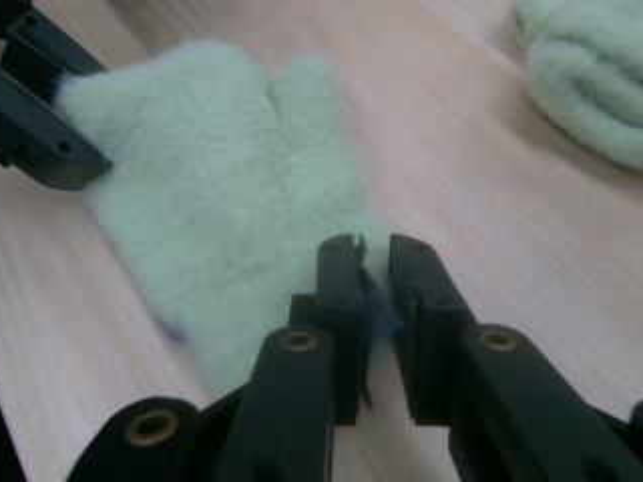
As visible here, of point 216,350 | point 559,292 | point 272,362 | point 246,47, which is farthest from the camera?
point 246,47

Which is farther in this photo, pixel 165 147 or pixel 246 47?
pixel 246 47

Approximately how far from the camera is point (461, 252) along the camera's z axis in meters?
0.13

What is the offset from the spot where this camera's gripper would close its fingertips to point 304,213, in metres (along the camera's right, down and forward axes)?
(-0.015, -0.013, -0.006)

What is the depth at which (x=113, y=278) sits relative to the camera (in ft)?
0.44

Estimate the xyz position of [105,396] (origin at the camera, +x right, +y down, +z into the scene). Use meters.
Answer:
(-0.059, 0.043, 0.120)

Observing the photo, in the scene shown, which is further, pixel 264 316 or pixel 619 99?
pixel 619 99

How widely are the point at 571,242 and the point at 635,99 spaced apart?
0.144ft

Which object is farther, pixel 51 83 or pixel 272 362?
pixel 51 83

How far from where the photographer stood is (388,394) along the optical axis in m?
0.11

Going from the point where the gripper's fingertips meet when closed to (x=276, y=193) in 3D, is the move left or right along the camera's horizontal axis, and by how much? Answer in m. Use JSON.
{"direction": "left", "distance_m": 0.023}

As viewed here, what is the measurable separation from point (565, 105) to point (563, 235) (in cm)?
4.1

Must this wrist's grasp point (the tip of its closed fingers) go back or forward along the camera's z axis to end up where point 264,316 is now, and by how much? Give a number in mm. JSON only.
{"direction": "back", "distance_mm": 19}

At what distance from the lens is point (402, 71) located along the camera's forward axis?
0.510ft

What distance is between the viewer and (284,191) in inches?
4.52

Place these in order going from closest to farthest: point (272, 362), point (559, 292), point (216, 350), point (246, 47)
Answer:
point (272, 362) → point (216, 350) → point (559, 292) → point (246, 47)

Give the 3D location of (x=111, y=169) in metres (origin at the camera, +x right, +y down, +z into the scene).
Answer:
(-0.059, -0.020, 0.124)

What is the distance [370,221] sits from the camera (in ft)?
0.35

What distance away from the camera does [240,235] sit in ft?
0.34

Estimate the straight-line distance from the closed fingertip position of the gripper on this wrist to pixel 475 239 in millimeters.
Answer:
38

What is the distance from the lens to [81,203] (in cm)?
14.6

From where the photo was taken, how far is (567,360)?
113 millimetres

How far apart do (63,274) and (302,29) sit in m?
0.12

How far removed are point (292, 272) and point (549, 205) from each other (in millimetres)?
84

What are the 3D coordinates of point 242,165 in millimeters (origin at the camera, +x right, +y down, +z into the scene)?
(-22, -21, 123)

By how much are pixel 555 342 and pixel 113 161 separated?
0.13 metres

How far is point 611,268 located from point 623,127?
4.2cm
